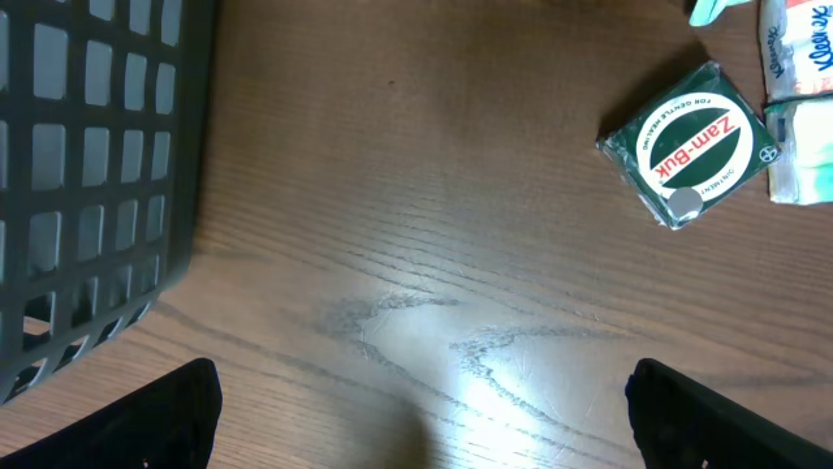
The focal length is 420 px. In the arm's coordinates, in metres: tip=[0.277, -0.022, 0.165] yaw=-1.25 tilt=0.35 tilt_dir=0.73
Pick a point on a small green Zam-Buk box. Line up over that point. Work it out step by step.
Small green Zam-Buk box: at (695, 145)
Going straight down, the gripper lands at: (458, 250)
Error right in the picture ≈ 0.122 m
Error up in the picture ≈ 0.063 m
Picture right, in the arm's axes = (cos(yaw), sin(yaw)) = (cos(-1.25), sin(-1.25)) = (0.315, -0.949)
Picture up, in the arm's axes = (-sin(yaw), cos(yaw)) = (0.949, 0.315)
Move = error right × picture right + error up × picture up = 0.122 × (0.315, -0.949) + 0.063 × (0.949, 0.315) = (0.098, -0.096) m
Target = tip + move = (0.277, -0.022) + (0.098, -0.096) = (0.375, -0.118) m
Distance to move = √(0.098² + (-0.096)²) = 0.137 m
Already lined up (within 0.02 m)? 0.137 ≥ 0.02, so no
